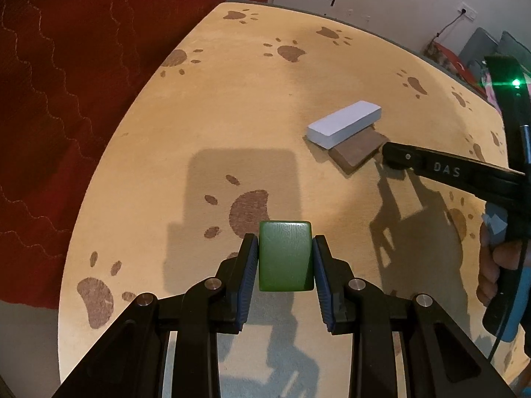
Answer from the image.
Could you tell me the width of the wooden block at (x=355, y=150)?
A: 0.015 meters B: 0.027 meters
B
